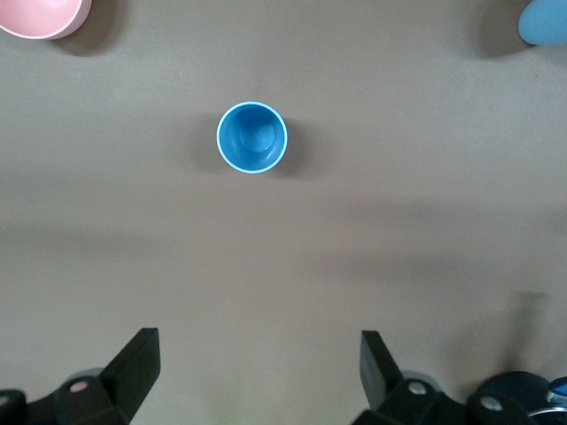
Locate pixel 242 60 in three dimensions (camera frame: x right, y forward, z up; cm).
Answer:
(-5.9, 46.0, 20.7)

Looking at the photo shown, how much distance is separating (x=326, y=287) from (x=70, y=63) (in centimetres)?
49.0

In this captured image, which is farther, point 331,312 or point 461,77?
point 331,312

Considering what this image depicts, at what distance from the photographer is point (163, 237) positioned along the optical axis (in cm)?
52.8

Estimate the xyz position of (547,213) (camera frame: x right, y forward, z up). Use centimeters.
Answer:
(39.7, 51.4, 0.0)

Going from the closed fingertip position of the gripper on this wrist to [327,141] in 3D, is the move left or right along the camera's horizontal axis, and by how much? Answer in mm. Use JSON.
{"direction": "right", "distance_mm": 70}

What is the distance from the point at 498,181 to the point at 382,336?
304 millimetres

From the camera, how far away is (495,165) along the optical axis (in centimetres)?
49.5

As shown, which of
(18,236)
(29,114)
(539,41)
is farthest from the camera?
(18,236)

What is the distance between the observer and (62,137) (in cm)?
48.8

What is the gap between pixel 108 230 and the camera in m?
0.525

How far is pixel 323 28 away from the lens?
0.449 m

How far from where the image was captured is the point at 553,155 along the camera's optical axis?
0.491 metres

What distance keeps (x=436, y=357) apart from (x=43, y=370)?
683 millimetres

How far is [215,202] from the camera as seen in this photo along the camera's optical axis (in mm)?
512

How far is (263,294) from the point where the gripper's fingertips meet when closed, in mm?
397

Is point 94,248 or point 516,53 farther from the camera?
point 94,248

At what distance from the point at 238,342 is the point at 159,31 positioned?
485 mm

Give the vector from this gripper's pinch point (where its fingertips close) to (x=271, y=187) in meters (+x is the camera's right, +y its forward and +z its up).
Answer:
(-0.010, 0.342, 0.099)

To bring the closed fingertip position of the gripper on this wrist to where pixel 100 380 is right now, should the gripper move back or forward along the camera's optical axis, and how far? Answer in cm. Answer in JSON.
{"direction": "back", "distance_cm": 5.2}

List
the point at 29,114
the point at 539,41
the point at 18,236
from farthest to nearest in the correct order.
1. the point at 18,236
2. the point at 29,114
3. the point at 539,41

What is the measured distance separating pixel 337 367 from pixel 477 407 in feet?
1.777

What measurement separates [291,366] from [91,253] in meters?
0.378

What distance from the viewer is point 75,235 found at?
0.527 m

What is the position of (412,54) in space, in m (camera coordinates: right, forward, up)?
(0.170, 0.456, 0.214)

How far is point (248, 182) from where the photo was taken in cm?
50.4

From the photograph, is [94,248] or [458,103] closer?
[458,103]
